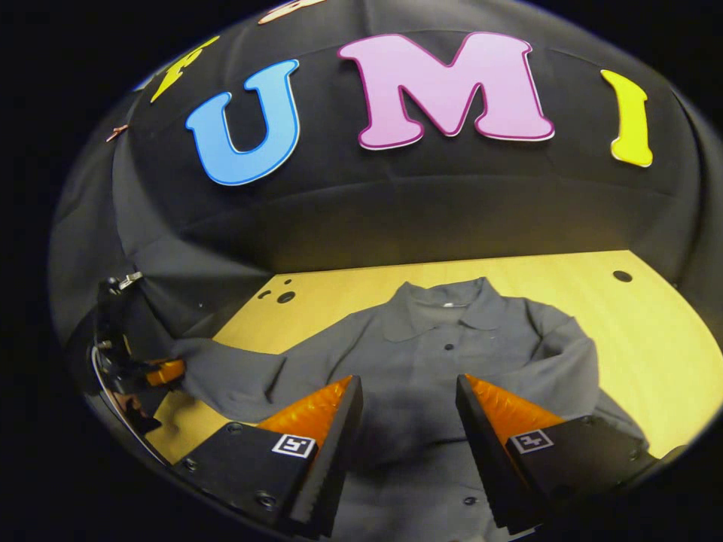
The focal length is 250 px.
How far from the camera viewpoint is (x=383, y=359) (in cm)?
36.1

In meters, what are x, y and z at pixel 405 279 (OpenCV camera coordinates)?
(0.101, 0.023, 0.551)

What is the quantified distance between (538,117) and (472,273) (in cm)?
41.3

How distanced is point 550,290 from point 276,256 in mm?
679

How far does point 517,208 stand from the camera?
1.345 feet

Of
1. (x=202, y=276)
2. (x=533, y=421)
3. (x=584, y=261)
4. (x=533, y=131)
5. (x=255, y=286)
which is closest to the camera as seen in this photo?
(x=533, y=421)

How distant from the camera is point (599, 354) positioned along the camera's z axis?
0.662ft

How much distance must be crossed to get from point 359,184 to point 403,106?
196 mm

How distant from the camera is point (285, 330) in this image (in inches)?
19.70

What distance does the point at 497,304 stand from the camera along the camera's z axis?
38.3 cm

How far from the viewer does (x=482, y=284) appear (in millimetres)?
430

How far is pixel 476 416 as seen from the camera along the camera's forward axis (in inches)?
3.30

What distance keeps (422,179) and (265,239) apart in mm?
423

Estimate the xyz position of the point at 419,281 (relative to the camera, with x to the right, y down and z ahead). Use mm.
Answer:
(129, 26, 531)

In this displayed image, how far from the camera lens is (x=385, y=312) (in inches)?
18.20

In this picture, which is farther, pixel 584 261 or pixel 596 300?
pixel 584 261

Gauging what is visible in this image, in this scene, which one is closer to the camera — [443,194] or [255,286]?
[443,194]

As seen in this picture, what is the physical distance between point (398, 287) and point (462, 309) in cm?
14.3

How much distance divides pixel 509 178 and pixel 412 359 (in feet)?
1.357

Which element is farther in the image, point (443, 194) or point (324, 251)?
point (324, 251)

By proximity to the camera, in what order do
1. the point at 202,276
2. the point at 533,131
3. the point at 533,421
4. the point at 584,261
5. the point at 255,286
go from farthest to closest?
the point at 255,286 > the point at 202,276 > the point at 584,261 > the point at 533,131 > the point at 533,421

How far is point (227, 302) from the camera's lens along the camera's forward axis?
2.377 feet

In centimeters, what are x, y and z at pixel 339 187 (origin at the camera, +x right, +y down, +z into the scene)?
(-5.0, -19.3, 46.6)
